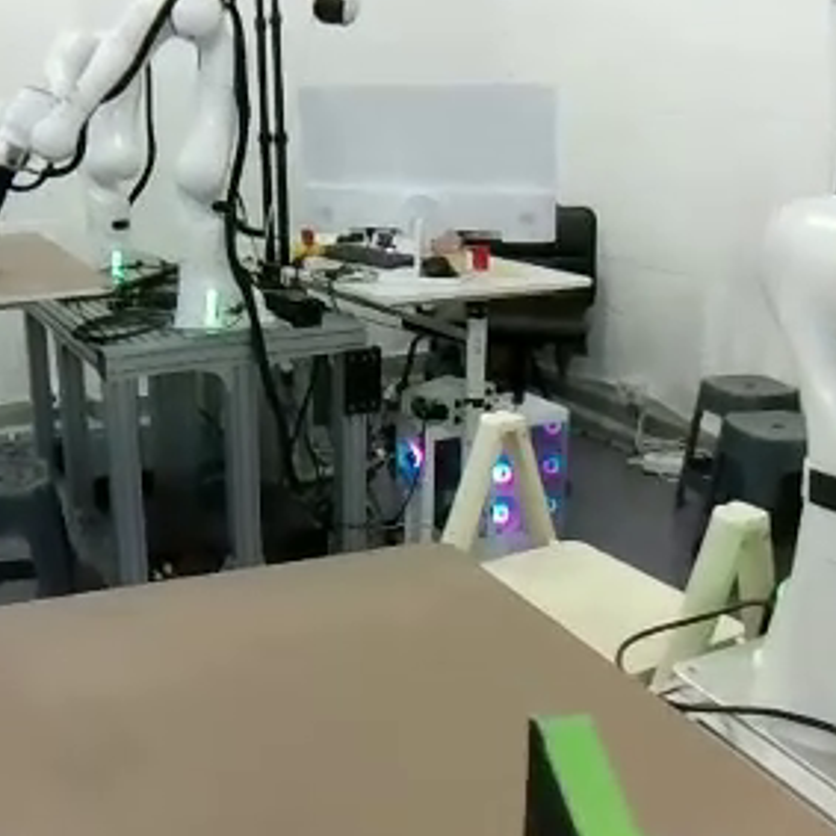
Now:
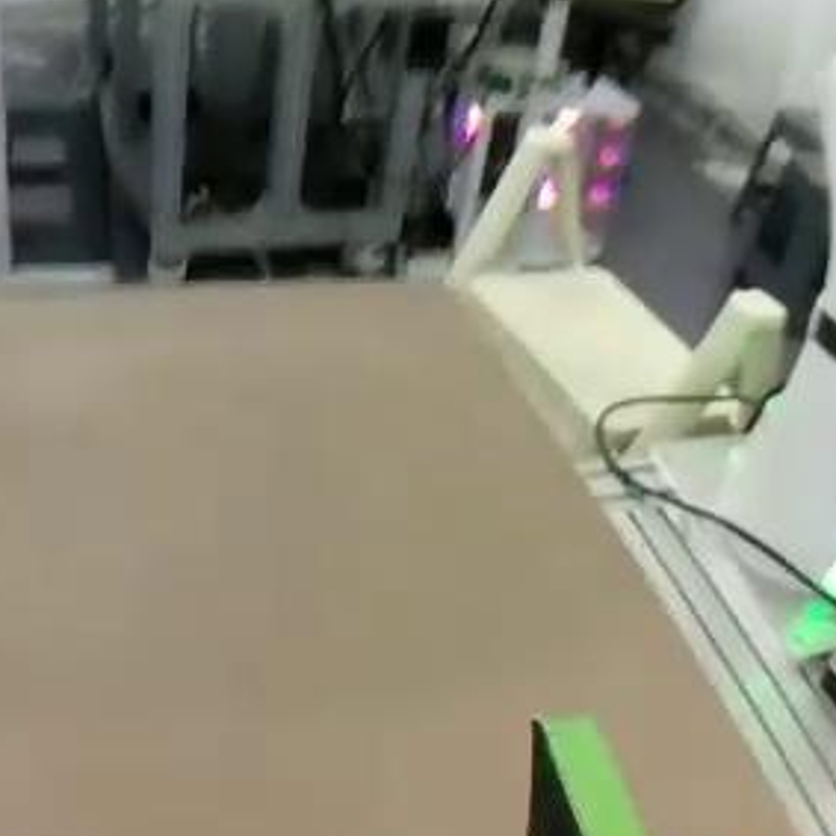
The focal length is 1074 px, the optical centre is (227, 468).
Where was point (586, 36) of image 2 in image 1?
[506, 360]
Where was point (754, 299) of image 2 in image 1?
[735, 509]
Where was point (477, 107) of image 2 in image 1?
[417, 442]
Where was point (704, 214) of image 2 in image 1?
[650, 509]
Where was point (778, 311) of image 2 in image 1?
[761, 515]
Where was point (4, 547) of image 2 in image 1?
[49, 820]
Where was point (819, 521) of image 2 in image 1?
out of view
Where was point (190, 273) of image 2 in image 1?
hidden
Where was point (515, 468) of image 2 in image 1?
[557, 677]
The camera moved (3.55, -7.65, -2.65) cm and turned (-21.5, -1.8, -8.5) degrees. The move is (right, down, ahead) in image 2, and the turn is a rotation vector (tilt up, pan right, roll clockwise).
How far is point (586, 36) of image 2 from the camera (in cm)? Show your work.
Match in image 1: (506, 360)
Lens distortion: too large to triangulate
Estimated depth ≈ 322.9 cm
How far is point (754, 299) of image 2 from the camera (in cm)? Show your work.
Match in image 1: (735, 509)
Lens distortion: too large to triangulate
Estimated depth ≈ 92.4 cm
